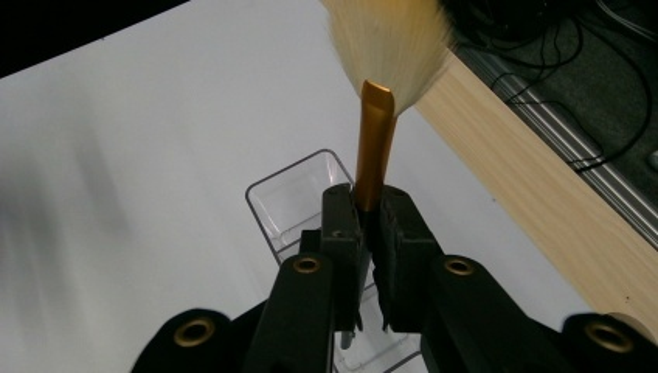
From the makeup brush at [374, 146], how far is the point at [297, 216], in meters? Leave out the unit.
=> 0.204
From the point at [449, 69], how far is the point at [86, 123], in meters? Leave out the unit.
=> 0.407
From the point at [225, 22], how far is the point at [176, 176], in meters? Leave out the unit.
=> 0.205
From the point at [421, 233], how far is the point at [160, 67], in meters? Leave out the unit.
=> 0.400
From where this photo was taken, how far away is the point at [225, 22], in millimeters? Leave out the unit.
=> 405
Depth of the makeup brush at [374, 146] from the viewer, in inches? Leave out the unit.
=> 3.3
